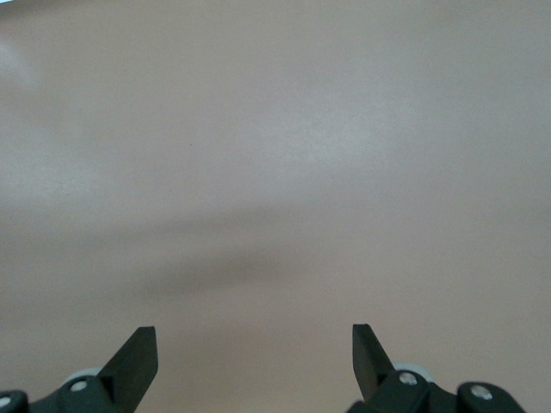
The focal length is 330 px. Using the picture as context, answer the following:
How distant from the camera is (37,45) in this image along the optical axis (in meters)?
0.574

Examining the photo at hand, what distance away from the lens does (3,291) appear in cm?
63.2

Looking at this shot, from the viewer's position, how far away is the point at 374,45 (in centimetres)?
56.4

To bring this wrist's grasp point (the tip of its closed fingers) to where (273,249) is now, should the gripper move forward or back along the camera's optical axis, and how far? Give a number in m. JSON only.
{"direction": "forward", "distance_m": 0.448}

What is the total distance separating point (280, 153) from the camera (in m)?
0.590

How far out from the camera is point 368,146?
0.585 m

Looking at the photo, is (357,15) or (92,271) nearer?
(357,15)

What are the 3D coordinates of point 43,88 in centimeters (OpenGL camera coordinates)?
(-41.4, 21.2, -58.3)

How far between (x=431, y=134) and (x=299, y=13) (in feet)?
1.012

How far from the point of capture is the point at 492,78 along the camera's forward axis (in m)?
0.565

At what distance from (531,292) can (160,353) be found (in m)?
0.710

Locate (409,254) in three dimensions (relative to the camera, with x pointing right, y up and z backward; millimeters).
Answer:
(241, -85, -608)

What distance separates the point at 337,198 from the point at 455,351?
376 mm

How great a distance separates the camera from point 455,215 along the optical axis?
0.597 m

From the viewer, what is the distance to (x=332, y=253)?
61.1cm

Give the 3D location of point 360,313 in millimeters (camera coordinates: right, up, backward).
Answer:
(155, -199, -625)

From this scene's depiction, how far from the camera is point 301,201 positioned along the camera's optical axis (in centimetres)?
59.9

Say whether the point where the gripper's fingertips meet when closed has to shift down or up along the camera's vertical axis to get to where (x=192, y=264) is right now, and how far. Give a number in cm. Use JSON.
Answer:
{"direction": "down", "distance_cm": 4.6}

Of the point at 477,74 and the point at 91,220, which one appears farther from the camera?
the point at 91,220

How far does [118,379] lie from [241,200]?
492 mm

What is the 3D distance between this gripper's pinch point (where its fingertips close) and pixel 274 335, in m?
0.505

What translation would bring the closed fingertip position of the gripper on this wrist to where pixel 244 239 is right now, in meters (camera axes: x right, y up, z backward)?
(-0.049, 0.002, -0.447)

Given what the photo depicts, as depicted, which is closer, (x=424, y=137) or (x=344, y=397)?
(x=424, y=137)

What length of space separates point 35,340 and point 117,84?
1.691 feet

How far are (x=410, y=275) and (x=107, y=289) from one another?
569 mm
